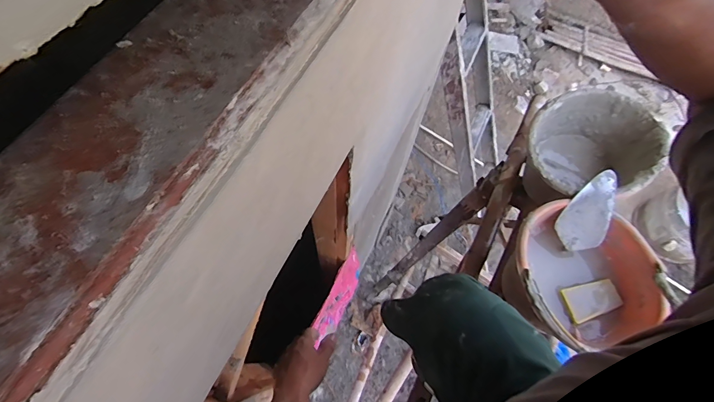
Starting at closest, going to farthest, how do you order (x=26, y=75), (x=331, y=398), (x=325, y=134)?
(x=26, y=75) → (x=325, y=134) → (x=331, y=398)

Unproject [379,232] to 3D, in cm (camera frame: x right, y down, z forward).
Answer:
(15.8, 22.0, 247.9)

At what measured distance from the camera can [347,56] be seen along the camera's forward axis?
0.34 meters

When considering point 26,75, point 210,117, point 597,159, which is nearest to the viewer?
point 210,117

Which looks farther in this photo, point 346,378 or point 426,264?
point 426,264

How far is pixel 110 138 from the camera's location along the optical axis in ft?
0.69

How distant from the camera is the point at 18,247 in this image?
7.22 inches

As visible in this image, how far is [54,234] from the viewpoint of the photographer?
18.7 centimetres

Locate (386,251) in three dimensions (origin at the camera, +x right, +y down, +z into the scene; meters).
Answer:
(0.205, 0.354, 2.522)

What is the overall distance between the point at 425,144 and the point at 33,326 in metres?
2.84

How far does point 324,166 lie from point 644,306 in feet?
2.16

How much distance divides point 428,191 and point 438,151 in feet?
1.19

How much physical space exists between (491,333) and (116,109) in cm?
45.6

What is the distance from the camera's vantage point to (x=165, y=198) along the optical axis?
0.662ft

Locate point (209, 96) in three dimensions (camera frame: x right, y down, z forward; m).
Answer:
(-0.094, -0.066, 0.228)

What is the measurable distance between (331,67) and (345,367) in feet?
7.29

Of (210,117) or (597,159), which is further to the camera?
(597,159)

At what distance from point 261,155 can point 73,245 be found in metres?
0.13

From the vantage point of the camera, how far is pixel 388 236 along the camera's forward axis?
8.318ft

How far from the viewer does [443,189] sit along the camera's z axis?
9.149 ft

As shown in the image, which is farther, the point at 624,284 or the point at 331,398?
the point at 331,398

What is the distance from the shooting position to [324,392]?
214.4 cm

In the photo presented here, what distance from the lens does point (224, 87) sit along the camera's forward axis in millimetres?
231
